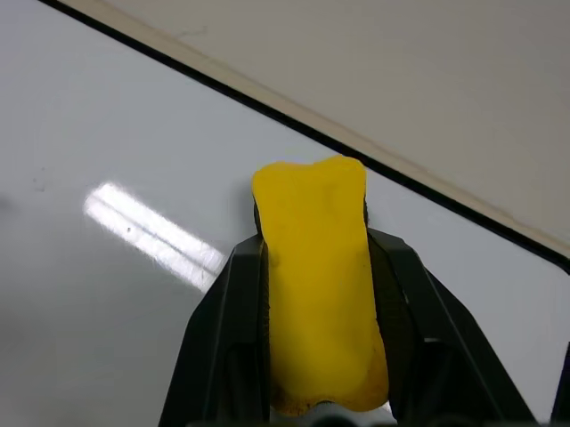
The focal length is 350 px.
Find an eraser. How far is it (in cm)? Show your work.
Position in the image: (316, 268)
Edges: (308, 164), (332, 400)
Size in pixels = √((332 - 308)² + (400 - 164)²) = 237 px
Actual size ≈ 6.3 cm
Distance = focal length × actual size / size in pixels = 350 × 6.3 / 237 = 9.3 cm
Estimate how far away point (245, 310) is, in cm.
6.6
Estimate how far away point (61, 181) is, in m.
0.122
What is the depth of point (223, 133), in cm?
13.2
